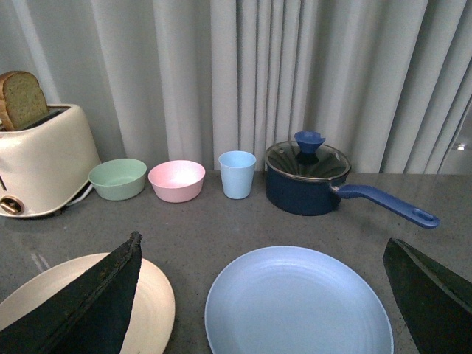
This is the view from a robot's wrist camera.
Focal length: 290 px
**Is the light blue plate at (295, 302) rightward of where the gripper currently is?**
yes

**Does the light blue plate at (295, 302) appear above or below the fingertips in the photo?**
below

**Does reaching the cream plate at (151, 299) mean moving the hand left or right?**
left

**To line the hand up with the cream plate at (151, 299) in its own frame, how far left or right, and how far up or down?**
left: 12.0 cm and down: 25.7 cm

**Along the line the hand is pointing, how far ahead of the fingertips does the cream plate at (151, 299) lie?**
17.8 cm

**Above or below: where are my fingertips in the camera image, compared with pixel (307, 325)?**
above

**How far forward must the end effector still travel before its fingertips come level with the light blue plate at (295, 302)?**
18.5 cm

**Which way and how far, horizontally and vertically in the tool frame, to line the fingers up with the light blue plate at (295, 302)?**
right: 7.2 cm and down: 27.2 cm

